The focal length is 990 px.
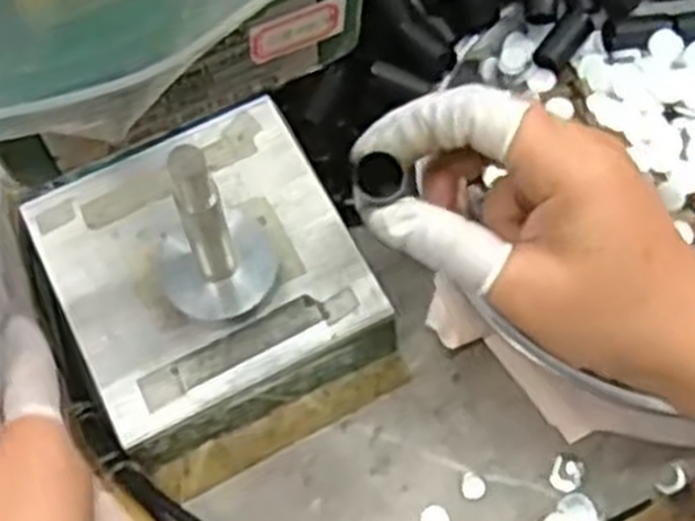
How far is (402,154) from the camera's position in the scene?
323 mm

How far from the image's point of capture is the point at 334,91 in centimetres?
47.6

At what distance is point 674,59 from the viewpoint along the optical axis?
1.528ft

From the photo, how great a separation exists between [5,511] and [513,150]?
0.667 ft

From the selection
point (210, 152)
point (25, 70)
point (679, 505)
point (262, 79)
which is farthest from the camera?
point (210, 152)

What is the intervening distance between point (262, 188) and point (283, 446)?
0.378 ft

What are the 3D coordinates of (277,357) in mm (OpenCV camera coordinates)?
(-28, 40, 407)

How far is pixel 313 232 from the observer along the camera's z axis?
42.9 cm

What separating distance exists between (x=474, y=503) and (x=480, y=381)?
5.4 centimetres

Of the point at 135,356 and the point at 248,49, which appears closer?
the point at 248,49

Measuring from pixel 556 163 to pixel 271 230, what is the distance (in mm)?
156

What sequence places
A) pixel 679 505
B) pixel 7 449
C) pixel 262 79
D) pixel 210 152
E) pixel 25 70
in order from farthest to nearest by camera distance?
1. pixel 210 152
2. pixel 679 505
3. pixel 7 449
4. pixel 262 79
5. pixel 25 70

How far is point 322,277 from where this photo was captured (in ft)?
1.377

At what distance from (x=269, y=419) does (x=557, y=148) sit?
0.201 meters

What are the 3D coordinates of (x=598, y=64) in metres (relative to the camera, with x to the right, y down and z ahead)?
(0.117, -0.092, 0.463)

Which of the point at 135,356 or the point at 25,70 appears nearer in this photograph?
the point at 25,70

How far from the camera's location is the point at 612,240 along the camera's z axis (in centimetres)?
30.2

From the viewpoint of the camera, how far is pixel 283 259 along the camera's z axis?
1.383 ft

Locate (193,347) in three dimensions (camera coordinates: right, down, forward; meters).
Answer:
(-0.063, 0.035, 0.408)

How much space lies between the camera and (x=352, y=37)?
0.243 m

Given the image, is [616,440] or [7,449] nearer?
[7,449]

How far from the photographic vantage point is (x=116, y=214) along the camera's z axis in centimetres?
43.4

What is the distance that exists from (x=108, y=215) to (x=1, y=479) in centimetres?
13.6
